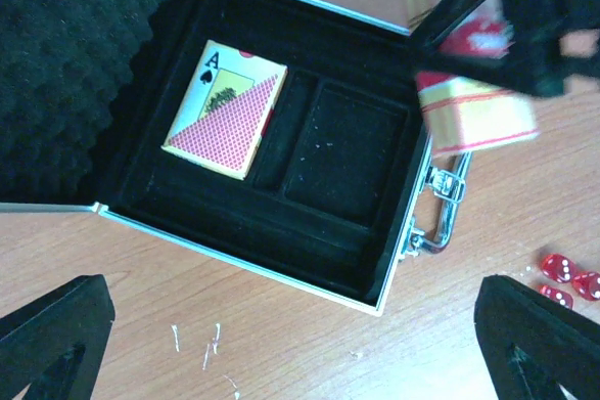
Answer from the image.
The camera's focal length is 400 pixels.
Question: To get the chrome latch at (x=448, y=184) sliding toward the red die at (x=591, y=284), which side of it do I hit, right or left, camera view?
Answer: left

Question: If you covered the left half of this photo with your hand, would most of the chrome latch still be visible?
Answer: yes

